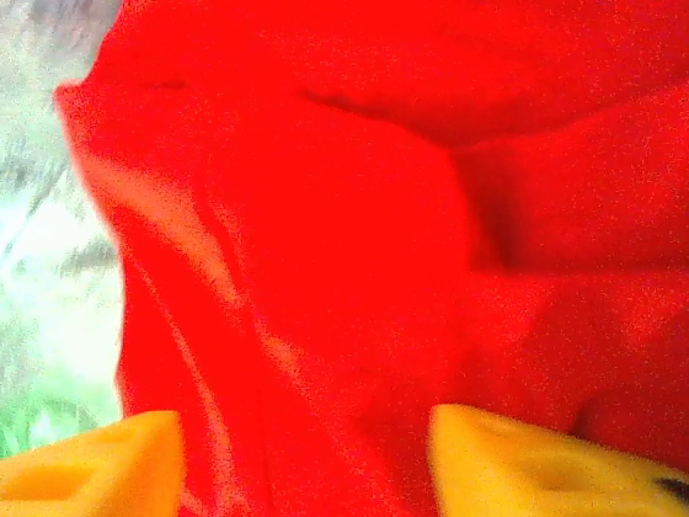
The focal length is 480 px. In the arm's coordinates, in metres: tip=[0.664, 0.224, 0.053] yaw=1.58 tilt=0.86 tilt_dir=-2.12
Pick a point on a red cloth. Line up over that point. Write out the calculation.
Red cloth: at (389, 180)
Spot straight below the gripper: (334, 419)
Gap right in the image ≈ 0.009 m
Gap up in the image ≈ 0.049 m
Image right, in the arm's axes = (cos(yaw), sin(yaw)) = (cos(1.58), sin(1.58)) = (-0.009, 1.000)
Image up, in the arm's axes = (-sin(yaw), cos(yaw)) = (-1.000, -0.009)
Move = gap right * image right + gap up * image up = 0.009 * (-0.009, 1.000) + 0.049 * (-1.000, -0.009) = (-0.049, 0.009) m
New position = tip + move = (0.664, 0.224) + (-0.049, 0.009) = (0.615, 0.233) m
Distance to move = sqrt((-0.049)^2 + 0.009^2) = 0.050 m
Lined up before the move (within 0.02 m)? 0.050 >= 0.02, so no
